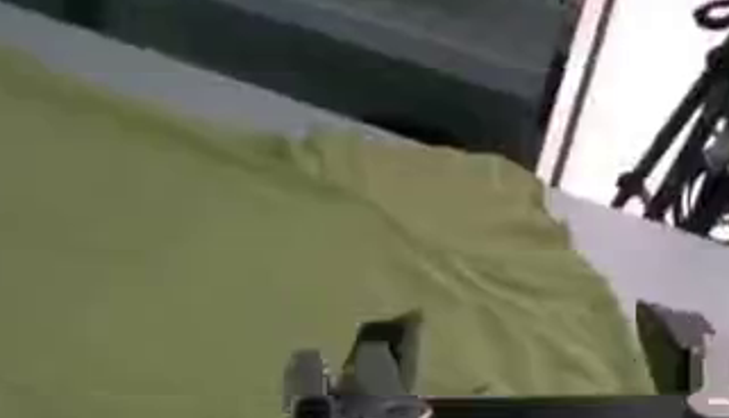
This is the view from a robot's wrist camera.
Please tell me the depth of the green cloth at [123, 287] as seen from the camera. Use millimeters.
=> ~338 mm
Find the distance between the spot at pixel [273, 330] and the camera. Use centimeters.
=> ~32.5 cm
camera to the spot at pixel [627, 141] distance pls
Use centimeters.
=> ~127.0 cm
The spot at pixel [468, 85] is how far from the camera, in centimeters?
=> ~126.4 cm
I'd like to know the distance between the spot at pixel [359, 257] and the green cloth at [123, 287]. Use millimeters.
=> ~105 mm
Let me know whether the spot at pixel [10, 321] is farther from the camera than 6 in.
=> Yes
